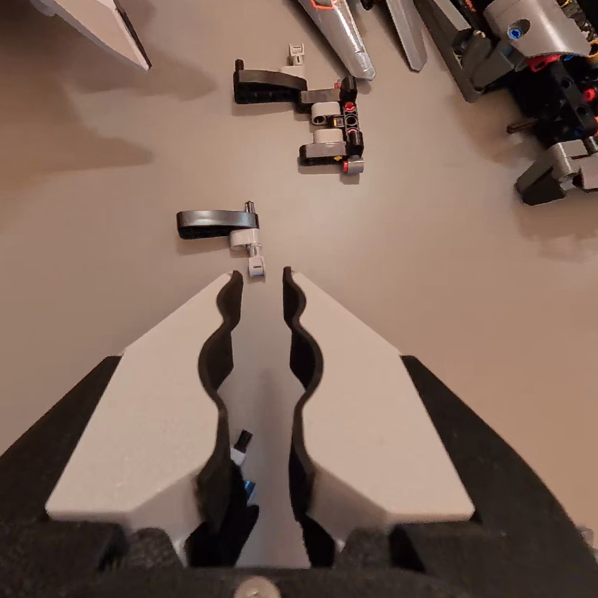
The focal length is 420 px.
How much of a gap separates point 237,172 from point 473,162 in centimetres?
12.6

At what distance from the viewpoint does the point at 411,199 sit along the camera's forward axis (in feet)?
0.741

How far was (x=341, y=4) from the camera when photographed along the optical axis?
237 mm

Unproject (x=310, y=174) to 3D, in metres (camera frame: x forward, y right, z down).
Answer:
(0.224, 0.005, -0.065)

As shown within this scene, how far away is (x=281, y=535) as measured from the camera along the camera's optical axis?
0.579 ft

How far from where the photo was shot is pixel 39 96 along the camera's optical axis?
220 millimetres

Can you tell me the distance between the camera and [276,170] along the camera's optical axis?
22.3cm

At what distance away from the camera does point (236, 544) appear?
0.171 meters

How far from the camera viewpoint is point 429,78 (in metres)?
0.247

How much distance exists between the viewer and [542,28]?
202 mm

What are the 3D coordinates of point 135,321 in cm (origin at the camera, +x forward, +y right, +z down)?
(19.4, -7.9, 1.1)

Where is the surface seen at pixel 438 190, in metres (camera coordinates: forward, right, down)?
(0.229, 0.072, -0.056)

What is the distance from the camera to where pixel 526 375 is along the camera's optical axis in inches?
8.13
